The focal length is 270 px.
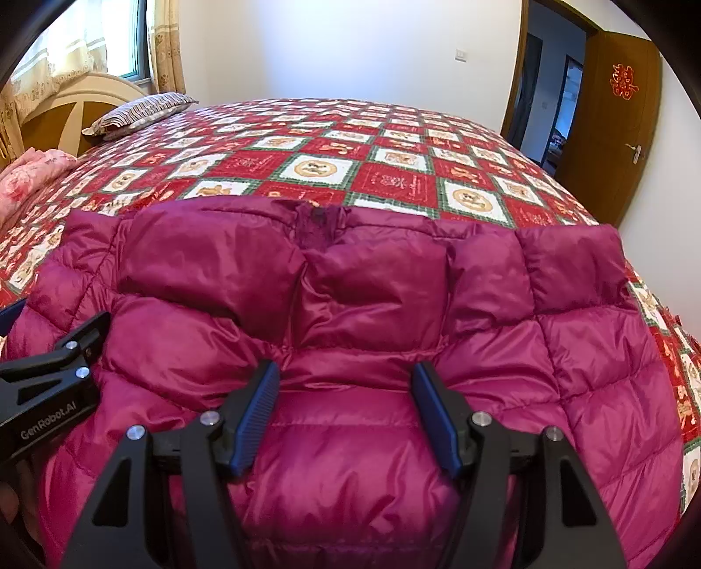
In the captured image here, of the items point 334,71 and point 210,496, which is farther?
point 334,71

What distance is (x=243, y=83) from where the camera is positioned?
1.429 m

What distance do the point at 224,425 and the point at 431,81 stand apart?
6.784 ft

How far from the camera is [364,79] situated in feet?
4.563

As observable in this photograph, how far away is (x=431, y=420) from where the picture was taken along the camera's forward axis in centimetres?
8.4

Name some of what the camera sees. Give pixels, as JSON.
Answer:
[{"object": "jacket", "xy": [351, 307]}]

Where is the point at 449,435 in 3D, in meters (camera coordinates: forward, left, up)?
(0.069, -0.032, -0.041)

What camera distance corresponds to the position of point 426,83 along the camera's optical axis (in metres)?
1.331

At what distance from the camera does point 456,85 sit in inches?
50.41

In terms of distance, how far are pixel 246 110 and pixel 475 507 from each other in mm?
1037

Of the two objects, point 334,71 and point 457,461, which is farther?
point 334,71

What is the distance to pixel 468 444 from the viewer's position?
0.210ft

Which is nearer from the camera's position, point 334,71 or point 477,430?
point 477,430

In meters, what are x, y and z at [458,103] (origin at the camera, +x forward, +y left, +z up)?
(1.380, -0.808, 1.368)

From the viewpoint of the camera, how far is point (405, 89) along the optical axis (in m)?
1.391

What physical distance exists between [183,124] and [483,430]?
103.6 cm

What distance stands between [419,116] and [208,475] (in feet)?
3.199

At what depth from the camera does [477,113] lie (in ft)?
4.574
